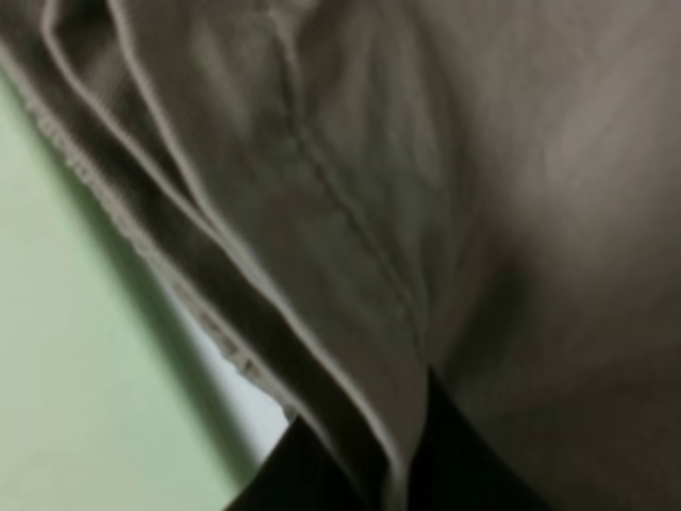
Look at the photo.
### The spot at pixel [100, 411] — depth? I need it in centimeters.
22.4 cm

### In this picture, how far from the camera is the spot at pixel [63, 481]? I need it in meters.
0.233 m

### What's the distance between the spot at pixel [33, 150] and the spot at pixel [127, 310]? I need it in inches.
2.3 in

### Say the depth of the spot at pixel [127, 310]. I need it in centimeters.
21.3 cm

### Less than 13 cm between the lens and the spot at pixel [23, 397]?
no

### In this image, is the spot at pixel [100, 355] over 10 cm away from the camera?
yes

